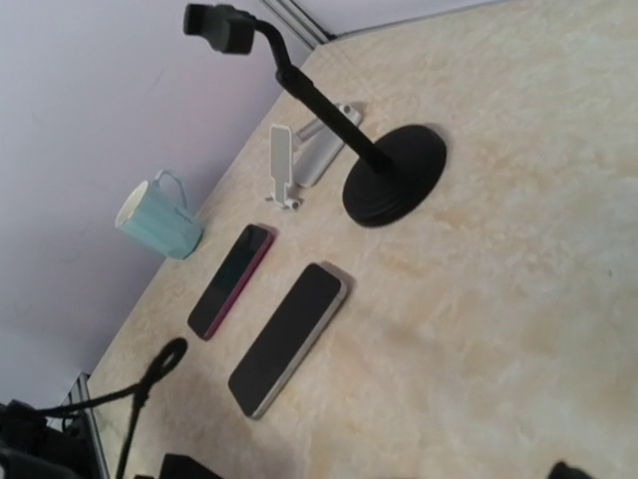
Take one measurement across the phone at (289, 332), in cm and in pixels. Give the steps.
Real size ≈ 14.6 cm
Endpoints: (239, 405), (332, 272)
Size in pixels = sqrt((332 - 239)^2 + (405 - 272)^2) = 162 px
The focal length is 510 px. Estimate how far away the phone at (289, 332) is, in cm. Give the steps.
Distance from the camera = focal length * real size / size in pixels = 510 * 14.6 / 162 = 46.0 cm
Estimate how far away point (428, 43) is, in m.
0.583
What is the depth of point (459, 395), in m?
0.302
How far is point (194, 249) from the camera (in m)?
0.745
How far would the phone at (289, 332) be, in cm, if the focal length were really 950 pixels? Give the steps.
Distance from the camera = focal length * real size / size in pixels = 950 * 14.6 / 162 = 85.6 cm
